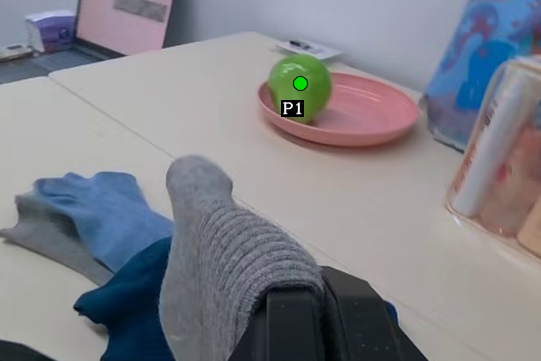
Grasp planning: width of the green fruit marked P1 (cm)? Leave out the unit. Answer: 7.4
